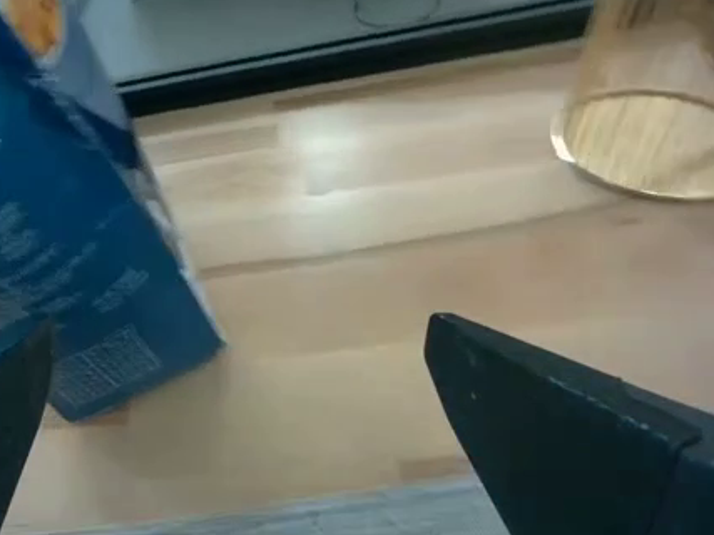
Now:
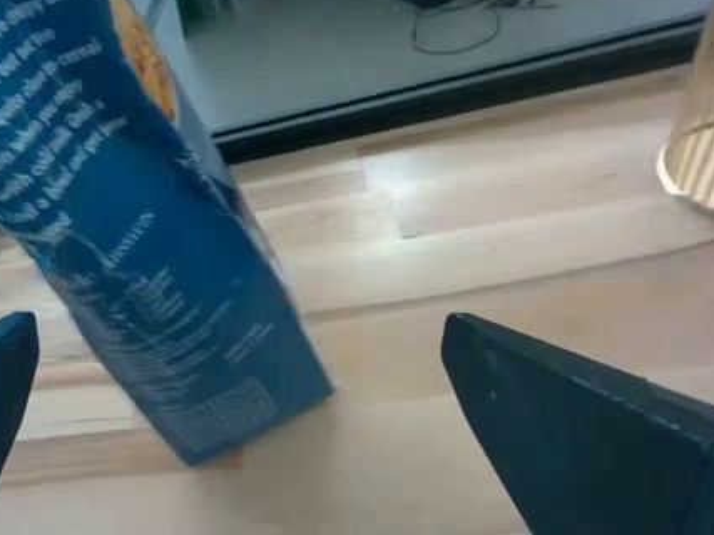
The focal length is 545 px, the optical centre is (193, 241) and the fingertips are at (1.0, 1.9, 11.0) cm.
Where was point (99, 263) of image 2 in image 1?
out of view
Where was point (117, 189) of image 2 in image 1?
out of view
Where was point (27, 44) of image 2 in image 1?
out of view
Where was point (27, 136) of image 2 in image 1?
out of view
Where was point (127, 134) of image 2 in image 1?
out of view
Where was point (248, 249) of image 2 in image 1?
[118, 189]
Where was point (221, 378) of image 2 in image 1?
[92, 328]
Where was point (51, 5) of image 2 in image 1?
out of view
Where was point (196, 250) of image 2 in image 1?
[53, 184]
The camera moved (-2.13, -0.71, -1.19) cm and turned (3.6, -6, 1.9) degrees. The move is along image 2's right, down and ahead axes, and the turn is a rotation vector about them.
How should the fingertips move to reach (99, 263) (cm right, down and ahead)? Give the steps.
Match in image 1: out of view, so can't triangulate
Depth by eye ≈ 13.1 cm
Right of the camera = (x - centre x) * depth / focal length = (99 - 193) * 13.1 / 545 = -2.3 cm
Down from the camera = (y - centre y) * depth / focal length = (263 - 241) * 13.1 / 545 = 0.5 cm
From the fingertips = (right, down, depth) - fingertips = (-2.3, 0.5, 13.1) - (1.0, 1.9, 11.0) = (-3.3, -1.4, 2.1) cm
Between the fingers? no
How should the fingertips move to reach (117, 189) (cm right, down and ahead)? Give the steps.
Match in image 1: out of view, so can't triangulate
Depth by eye ≈ 13.3 cm
Right of the camera = (x - centre x) * depth / focal length = (117 - 193) * 13.3 / 545 = -1.9 cm
Down from the camera = (y - centre y) * depth / focal length = (189 - 241) * 13.3 / 545 = -1.3 cm
From the fingertips = (right, down, depth) - fingertips = (-1.9, -1.3, 13.3) - (1.0, 1.9, 11.0) = (-2.9, -3.2, 2.3) cm
Between the fingers? no
